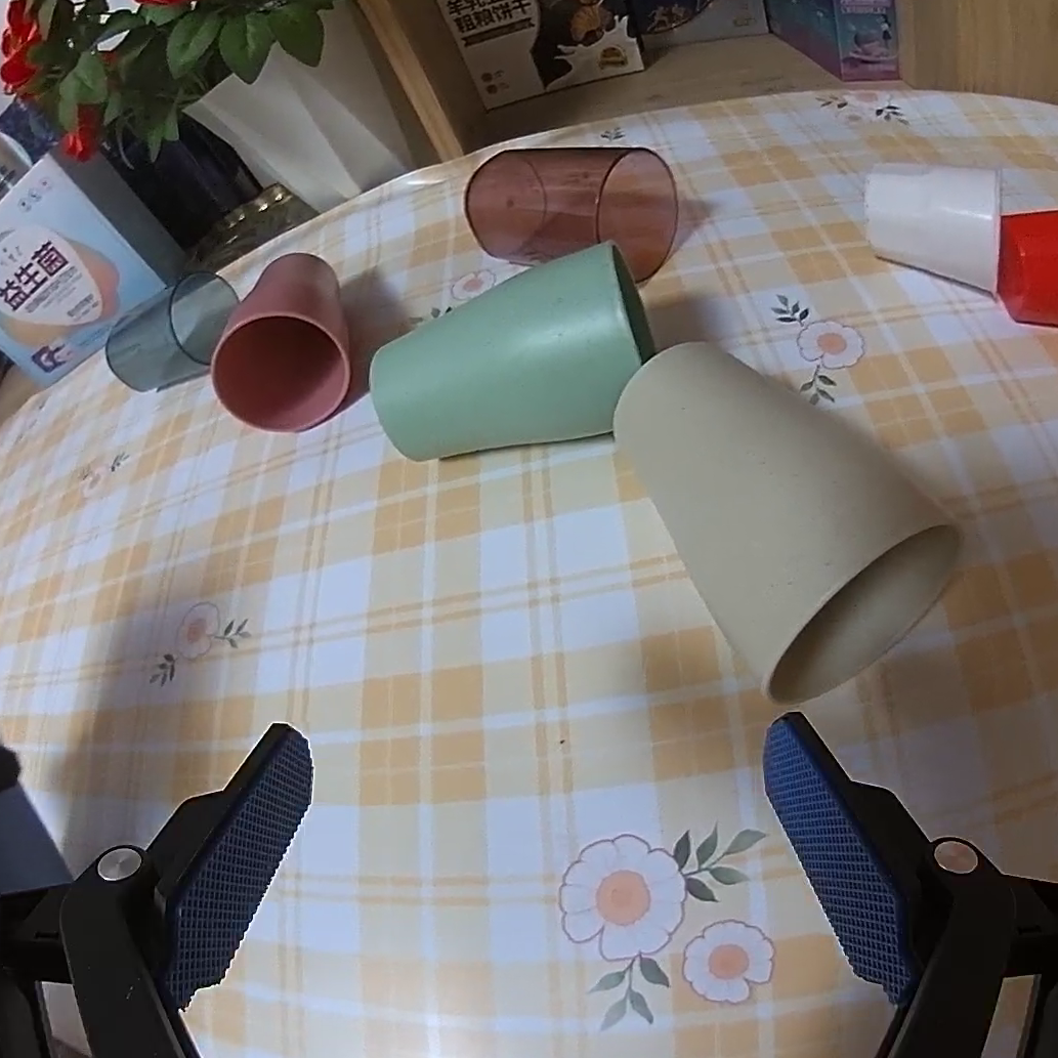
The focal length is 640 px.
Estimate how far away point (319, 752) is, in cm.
21.7
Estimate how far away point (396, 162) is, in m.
0.405
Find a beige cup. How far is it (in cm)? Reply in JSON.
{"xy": [817, 554], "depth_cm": 12.8}
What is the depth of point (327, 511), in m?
0.271
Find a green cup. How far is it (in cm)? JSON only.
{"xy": [527, 365], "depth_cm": 20.2}
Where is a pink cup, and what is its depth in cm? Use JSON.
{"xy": [283, 369], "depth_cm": 30.5}
